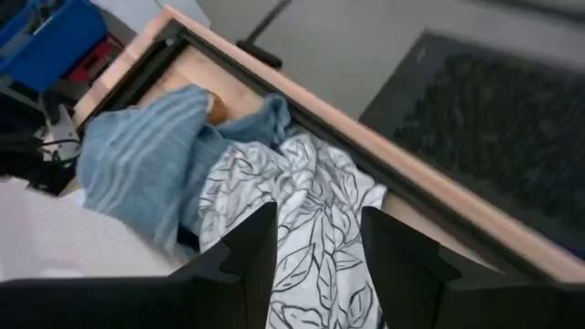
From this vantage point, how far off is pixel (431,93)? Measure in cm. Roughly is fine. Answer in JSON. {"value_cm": 51}
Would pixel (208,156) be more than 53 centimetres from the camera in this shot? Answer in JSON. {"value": false}
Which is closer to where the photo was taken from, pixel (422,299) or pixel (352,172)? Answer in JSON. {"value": "pixel (422,299)"}
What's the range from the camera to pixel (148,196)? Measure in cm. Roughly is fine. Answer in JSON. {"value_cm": 33}
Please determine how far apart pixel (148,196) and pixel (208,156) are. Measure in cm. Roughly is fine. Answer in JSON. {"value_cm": 8}
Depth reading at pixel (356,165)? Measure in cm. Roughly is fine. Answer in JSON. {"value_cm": 33}
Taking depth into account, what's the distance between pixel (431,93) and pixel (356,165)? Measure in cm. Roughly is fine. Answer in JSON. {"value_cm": 28}
